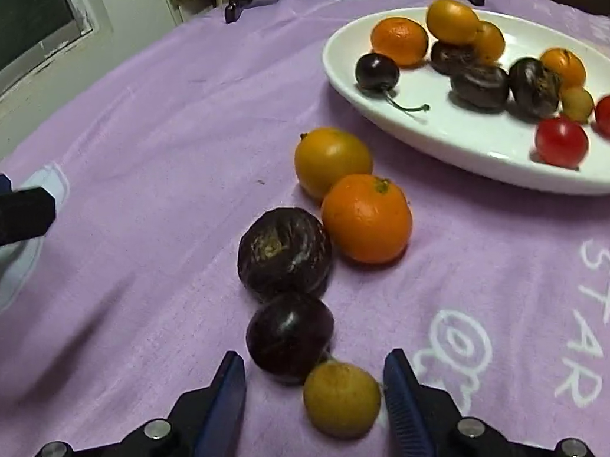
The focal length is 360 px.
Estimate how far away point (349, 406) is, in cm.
10.2
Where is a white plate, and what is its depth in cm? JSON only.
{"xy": [488, 153], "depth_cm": 13.3}
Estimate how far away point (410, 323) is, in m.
0.134
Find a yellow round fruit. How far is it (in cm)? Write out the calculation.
Pixel: (341, 394)
Edge pixels: (303, 388), (378, 413)
Span in the image = sqrt((378 - 303)^2 + (413 - 388)^2) = 79 px
Physical span: about 2.4 cm
Depth = focal length * physical span / span in the image = 360 * 2.4 / 79 = 10.9 cm
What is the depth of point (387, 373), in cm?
11.6
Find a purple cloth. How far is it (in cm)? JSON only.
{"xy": [563, 355], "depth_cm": 11.4}
